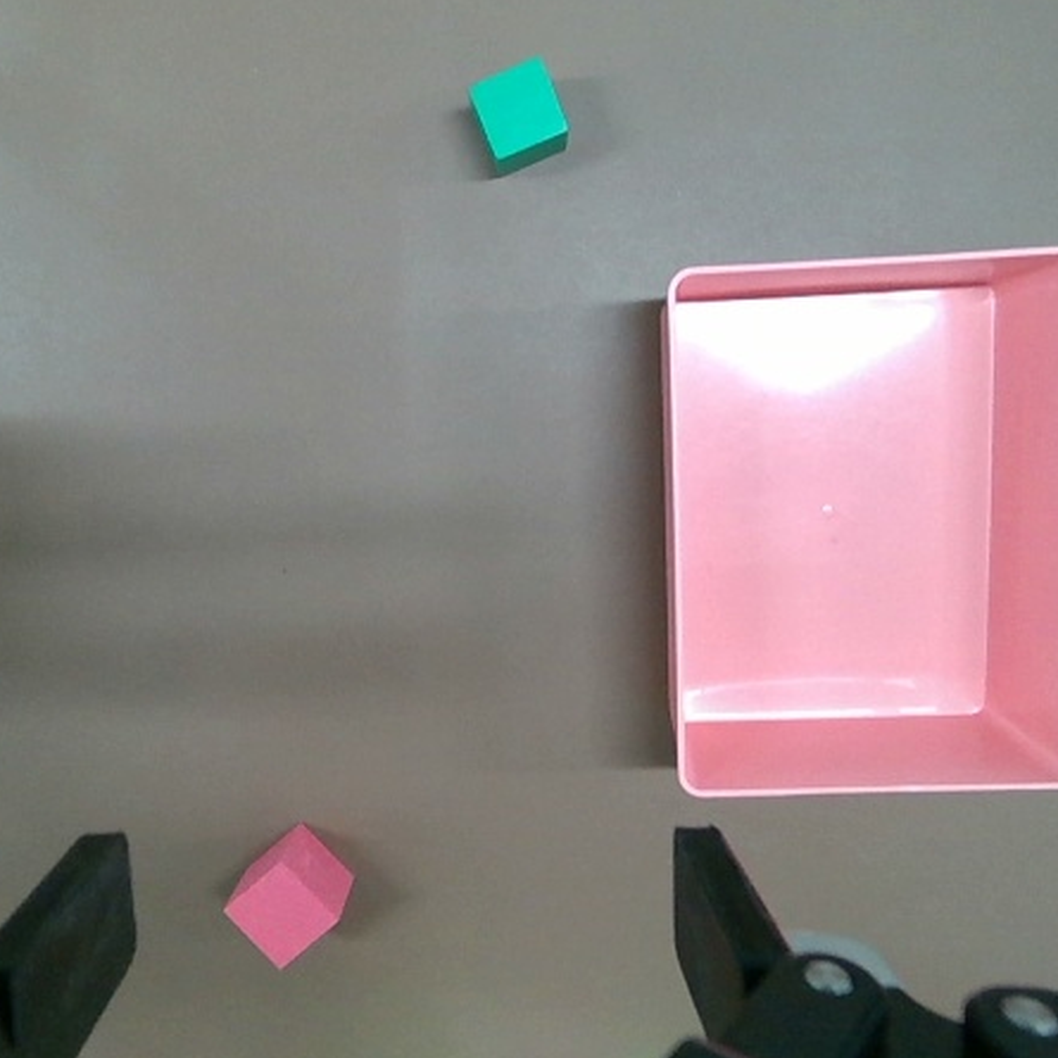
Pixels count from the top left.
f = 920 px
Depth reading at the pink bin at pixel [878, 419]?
627 mm
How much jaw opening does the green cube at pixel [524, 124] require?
48 mm
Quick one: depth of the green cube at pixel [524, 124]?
570 mm
